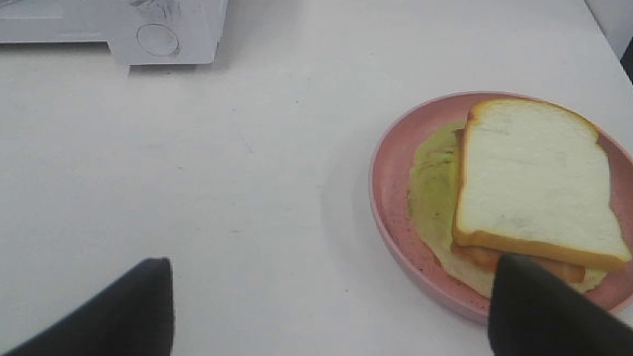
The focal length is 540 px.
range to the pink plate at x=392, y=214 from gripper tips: 0.30 m
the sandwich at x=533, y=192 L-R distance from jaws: right: 0.14 m
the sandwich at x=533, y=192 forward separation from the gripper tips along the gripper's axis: 0.24 m
